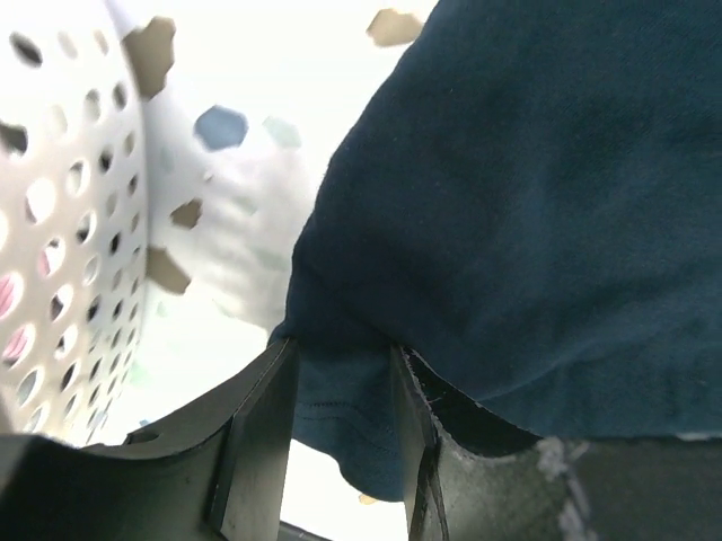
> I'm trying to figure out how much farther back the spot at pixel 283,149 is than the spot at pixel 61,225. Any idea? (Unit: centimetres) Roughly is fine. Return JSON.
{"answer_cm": 4}
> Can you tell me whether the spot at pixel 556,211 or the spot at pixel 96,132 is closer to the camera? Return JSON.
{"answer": "spot at pixel 96,132"}
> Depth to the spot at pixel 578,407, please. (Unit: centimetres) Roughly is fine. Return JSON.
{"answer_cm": 15}
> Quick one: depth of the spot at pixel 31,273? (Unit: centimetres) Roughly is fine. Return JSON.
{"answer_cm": 8}
